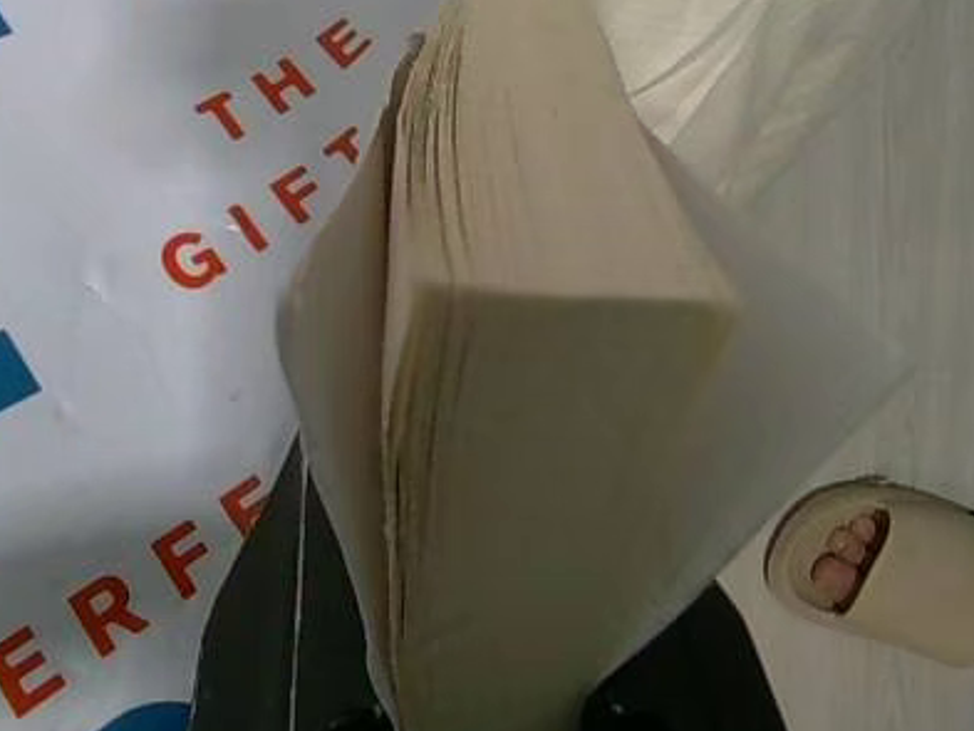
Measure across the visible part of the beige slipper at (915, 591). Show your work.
Real size ≈ 10.3 cm
Edges: (899, 645), (944, 501)
Apparent size = √((944 − 899)² + (645 − 501)²) = 151 px
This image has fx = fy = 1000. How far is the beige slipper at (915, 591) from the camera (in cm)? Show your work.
Distance from the camera = focal length × real size ÷ apparent size = 1000 × 10.3 ÷ 151 = 68.2 cm
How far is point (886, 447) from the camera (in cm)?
75.7
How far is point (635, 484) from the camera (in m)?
0.060
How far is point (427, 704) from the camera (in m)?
0.064
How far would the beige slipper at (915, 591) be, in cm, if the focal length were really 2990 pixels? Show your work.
Distance from the camera = focal length × real size ÷ apparent size = 2990 × 10.3 ÷ 151 = 204.0 cm
